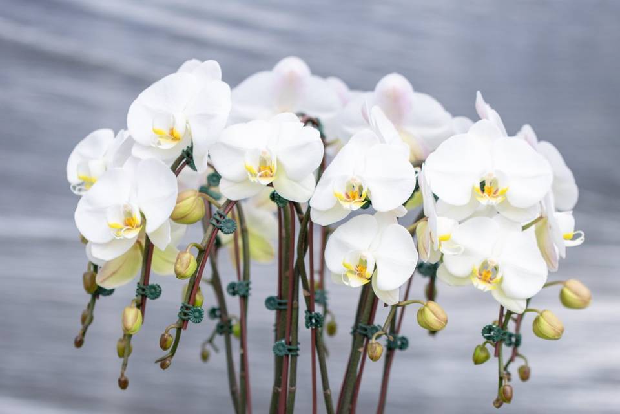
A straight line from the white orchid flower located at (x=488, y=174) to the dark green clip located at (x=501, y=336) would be 5 inches long.
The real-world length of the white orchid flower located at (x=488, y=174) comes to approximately 4 inches.
